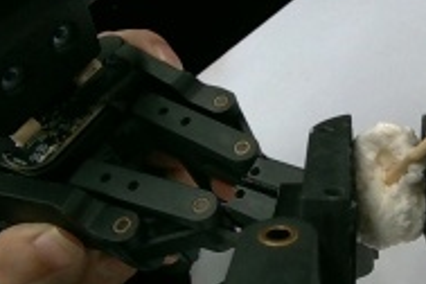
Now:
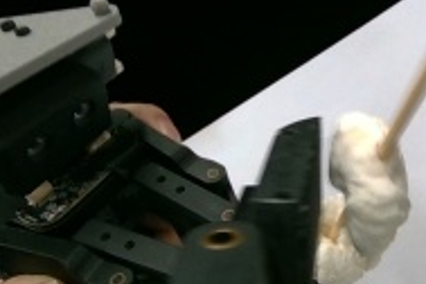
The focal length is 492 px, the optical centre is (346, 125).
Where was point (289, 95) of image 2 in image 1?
[299, 23]
